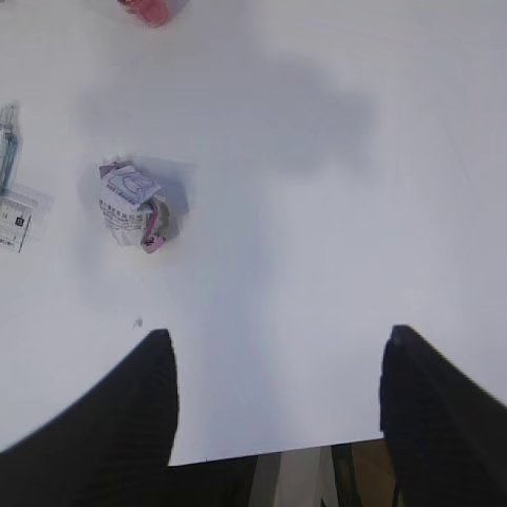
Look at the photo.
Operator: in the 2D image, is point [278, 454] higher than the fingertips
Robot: No.
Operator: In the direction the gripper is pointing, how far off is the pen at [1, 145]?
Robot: 214 millimetres.
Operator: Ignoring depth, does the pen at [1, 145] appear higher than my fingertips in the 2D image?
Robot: Yes.
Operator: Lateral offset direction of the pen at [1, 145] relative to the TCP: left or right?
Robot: Left.
